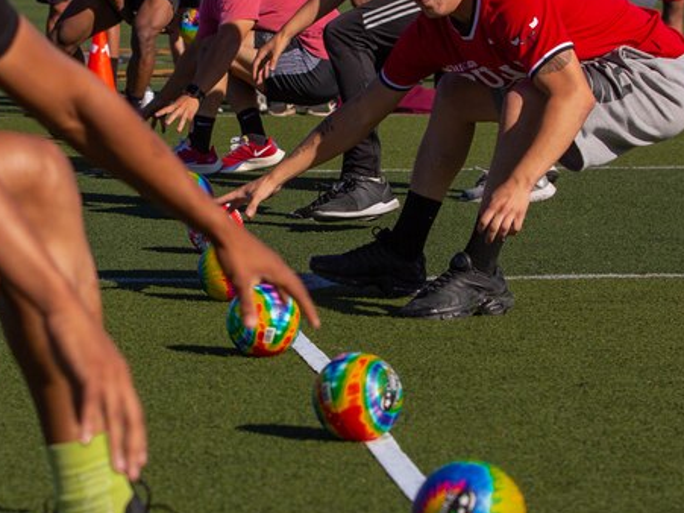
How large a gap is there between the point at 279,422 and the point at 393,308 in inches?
77.0

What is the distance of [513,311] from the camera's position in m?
7.38

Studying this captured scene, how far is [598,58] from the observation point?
25.5 ft

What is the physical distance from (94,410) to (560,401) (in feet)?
10.6

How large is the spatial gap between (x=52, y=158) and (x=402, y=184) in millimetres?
7585

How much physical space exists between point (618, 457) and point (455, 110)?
2.65 metres

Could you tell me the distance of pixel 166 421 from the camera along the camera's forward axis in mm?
5606

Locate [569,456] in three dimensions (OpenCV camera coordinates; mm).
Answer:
(579, 509, 5261)

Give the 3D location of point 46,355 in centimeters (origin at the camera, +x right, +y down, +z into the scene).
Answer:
(-55, 19, 379)

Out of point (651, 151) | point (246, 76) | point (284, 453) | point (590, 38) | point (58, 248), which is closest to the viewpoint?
point (58, 248)

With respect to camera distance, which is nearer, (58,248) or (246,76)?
(58,248)

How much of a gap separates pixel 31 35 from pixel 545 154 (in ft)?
9.97

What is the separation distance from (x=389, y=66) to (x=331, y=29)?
7.69ft

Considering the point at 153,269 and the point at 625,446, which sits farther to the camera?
the point at 153,269

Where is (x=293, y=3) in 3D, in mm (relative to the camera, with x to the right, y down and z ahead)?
(-252, -1312, 10630)

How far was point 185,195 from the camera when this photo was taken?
3751mm

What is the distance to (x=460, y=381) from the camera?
20.4 ft

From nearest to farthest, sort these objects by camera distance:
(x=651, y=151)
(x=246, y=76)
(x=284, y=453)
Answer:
(x=284, y=453), (x=246, y=76), (x=651, y=151)

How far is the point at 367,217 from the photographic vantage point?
973cm

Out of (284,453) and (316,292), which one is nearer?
(284,453)

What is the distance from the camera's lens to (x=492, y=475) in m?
4.26

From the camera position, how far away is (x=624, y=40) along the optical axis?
7653 mm

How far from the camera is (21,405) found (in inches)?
227
